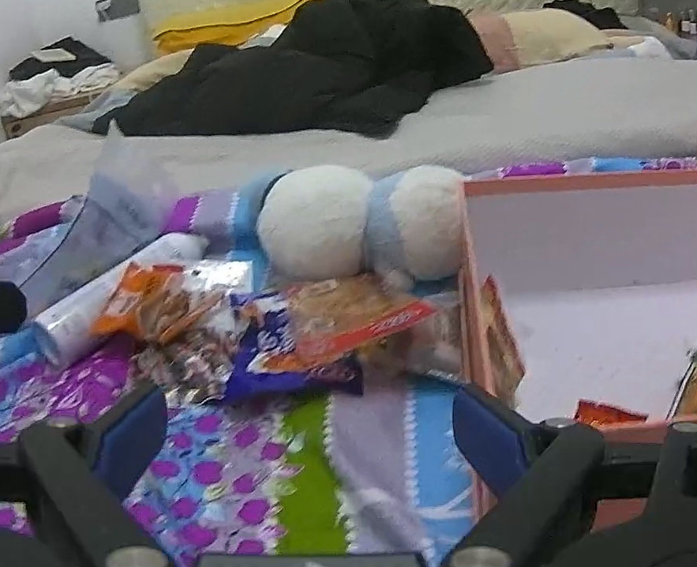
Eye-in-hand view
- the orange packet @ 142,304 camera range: 51.9 centimetres
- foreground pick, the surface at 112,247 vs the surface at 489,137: The surface at 112,247
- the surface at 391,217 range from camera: 54.7 centimetres
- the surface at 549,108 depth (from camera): 82.4 centimetres
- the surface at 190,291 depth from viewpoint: 54.0 centimetres
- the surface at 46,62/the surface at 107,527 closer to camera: The surface at 107,527
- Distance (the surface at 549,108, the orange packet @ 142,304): 64.8 centimetres
